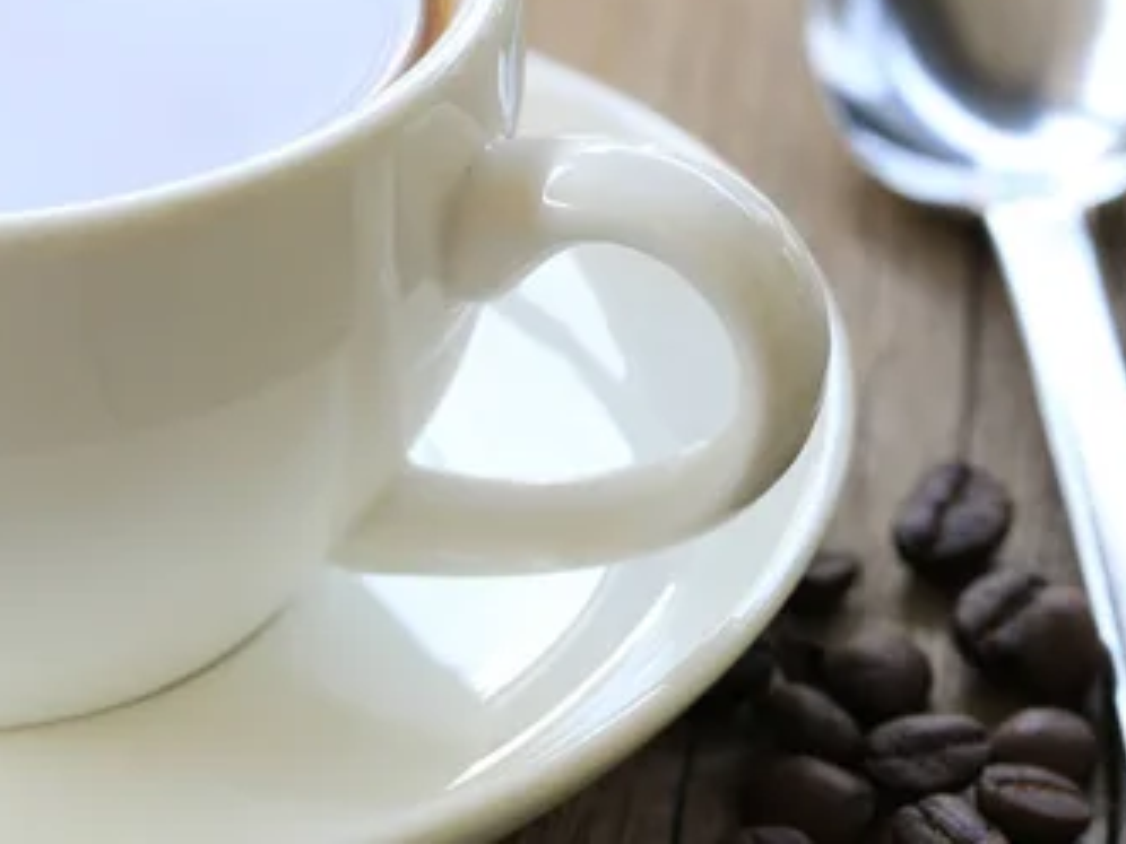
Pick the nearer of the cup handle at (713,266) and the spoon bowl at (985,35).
the cup handle
